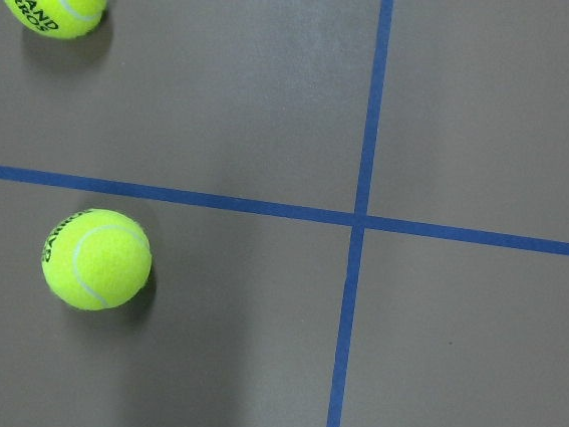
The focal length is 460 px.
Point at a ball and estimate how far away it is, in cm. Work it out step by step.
Position in the image: (95, 256)
Edge pixels: (96, 209), (96, 309)
Span in the image = 309 - 209 = 100 px
Real span ~ 6.6 cm
Depth = focal length * real span / span in the image = 460 * 6.6 / 100 = 30.4 cm
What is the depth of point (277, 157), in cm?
36.1
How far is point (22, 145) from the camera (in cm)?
35.6
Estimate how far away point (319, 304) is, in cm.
35.7
